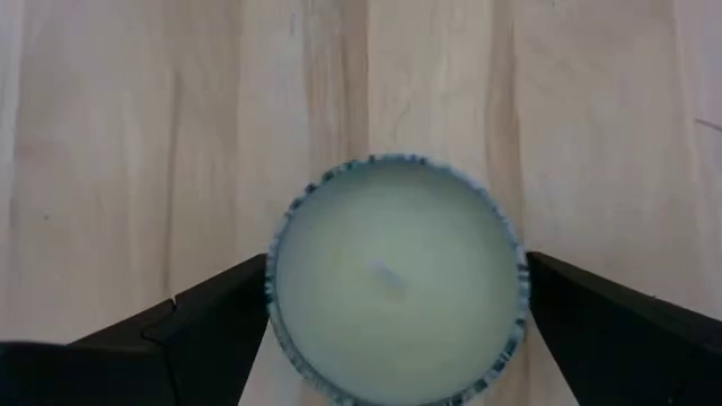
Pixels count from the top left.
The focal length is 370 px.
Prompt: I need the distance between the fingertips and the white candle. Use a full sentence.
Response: The Euclidean distance from the gripper fingertips to the white candle is 1.4 cm.

